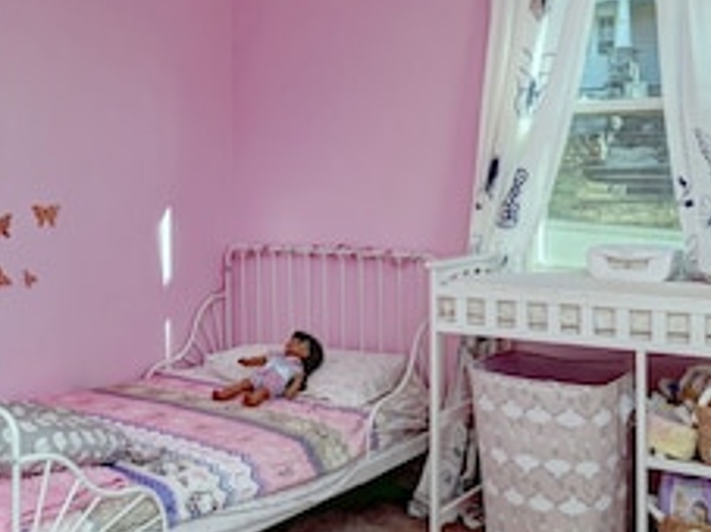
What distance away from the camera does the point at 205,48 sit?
435cm

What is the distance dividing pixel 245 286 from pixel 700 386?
6.81 feet

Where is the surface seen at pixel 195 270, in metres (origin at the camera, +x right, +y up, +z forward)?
(-0.73, -0.02, 4.35)

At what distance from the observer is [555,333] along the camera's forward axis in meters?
3.20

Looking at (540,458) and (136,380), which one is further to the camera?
(136,380)

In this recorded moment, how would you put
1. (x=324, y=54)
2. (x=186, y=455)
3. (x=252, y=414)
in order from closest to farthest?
1. (x=186, y=455)
2. (x=252, y=414)
3. (x=324, y=54)

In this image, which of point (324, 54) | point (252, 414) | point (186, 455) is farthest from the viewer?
point (324, 54)

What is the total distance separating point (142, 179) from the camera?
4.04m

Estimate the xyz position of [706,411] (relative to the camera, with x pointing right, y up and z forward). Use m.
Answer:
(1.01, -0.42, 3.01)

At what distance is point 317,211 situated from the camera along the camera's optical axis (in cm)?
429

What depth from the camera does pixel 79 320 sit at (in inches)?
149

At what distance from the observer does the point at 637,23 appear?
140 inches

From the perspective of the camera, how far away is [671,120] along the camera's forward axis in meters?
3.36

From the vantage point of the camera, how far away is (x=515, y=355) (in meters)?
3.72

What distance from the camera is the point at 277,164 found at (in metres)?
4.40

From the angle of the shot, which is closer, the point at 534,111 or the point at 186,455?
the point at 186,455

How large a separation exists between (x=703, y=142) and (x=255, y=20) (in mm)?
2072

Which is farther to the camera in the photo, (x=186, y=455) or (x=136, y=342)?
(x=136, y=342)

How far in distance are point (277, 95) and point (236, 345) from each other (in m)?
1.17

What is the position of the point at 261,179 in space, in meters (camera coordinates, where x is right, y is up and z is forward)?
(-0.45, 0.40, 4.46)

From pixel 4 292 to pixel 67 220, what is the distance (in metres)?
0.39

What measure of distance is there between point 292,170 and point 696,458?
2089mm

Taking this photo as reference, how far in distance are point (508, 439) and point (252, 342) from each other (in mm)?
1576
